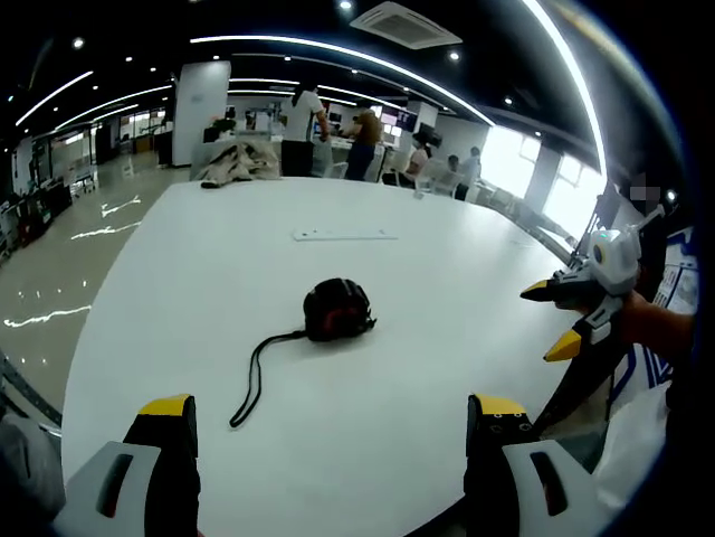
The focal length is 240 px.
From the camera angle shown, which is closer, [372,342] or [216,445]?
[216,445]

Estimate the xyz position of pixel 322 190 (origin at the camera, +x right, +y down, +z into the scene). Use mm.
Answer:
(-81, -378, 906)

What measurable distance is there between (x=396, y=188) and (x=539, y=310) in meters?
0.969

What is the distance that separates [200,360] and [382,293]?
13.06 inches

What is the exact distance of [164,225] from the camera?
19.70 inches

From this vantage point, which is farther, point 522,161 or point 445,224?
point 522,161

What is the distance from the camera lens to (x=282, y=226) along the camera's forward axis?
1.921 ft

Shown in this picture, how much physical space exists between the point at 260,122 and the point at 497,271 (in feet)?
19.910

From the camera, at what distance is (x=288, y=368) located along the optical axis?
28.5 cm

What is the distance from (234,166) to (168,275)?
2.492 feet

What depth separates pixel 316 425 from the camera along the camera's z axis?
23.2 centimetres

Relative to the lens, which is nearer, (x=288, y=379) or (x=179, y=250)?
(x=288, y=379)

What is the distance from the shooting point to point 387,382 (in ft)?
0.968

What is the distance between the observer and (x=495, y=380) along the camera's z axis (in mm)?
316

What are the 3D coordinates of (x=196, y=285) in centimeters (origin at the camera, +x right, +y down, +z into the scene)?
(-25.8, 0.3, 36.2)

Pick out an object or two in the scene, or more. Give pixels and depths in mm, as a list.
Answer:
- tape measure (336, 308): 293 mm

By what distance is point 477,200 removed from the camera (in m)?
4.399

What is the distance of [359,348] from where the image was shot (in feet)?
1.093
